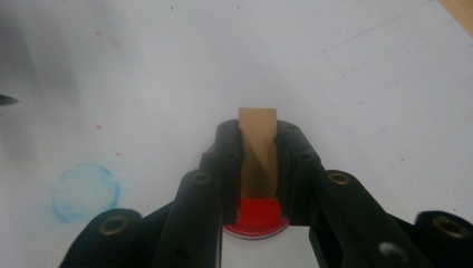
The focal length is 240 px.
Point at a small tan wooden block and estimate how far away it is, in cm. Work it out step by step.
Position in the image: (257, 120)
Edge pixels: (257, 108), (259, 197)
Size in the image = √((259 − 257)² + (197 − 108)²) = 89 px
True size ≈ 3.5 cm
Distance from the camera = focal length × true size / size in the image = 240 × 3.5 / 89 = 9.4 cm
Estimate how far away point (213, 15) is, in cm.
23.5
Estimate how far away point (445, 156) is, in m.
0.208
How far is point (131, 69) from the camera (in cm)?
21.2
